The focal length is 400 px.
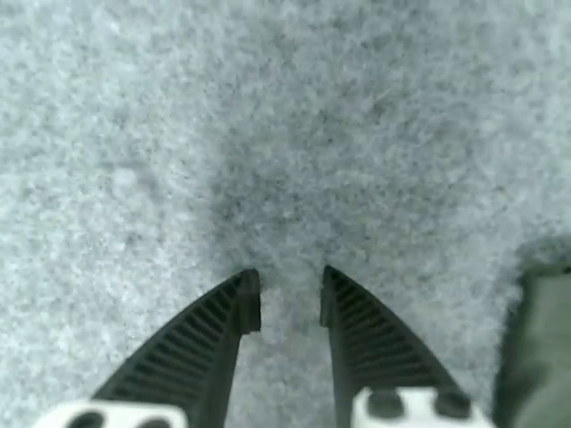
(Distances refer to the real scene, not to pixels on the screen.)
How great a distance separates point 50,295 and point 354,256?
0.303 ft

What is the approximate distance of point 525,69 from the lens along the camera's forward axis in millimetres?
108

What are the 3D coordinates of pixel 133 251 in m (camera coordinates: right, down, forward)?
(-0.044, 0.010, 0.119)

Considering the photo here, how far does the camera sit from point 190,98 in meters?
0.107

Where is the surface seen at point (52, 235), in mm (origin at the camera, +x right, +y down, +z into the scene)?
(-67, 6, 117)

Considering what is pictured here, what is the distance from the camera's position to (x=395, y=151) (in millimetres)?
113

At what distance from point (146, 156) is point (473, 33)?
0.092 m

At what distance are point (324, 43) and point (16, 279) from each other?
111mm

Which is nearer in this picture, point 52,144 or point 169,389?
point 169,389

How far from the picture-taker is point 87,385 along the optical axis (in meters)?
0.131

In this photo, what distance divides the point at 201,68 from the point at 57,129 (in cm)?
4.2

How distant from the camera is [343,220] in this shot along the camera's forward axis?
0.118 meters

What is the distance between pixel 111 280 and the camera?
121mm

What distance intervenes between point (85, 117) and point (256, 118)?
46 mm

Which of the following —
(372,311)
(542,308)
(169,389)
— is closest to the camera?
(169,389)

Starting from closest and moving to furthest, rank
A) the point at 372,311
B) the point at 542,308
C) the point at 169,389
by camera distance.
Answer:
the point at 169,389, the point at 372,311, the point at 542,308

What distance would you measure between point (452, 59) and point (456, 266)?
0.059 metres

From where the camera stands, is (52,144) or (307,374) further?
(307,374)

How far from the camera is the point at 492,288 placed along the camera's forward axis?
125 mm

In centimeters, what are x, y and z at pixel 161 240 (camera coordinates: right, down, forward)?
(-3.6, 0.7, 11.8)

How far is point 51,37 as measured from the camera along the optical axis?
10.2cm

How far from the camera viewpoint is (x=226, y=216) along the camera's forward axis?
11.6 cm

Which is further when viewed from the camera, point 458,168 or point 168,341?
point 458,168
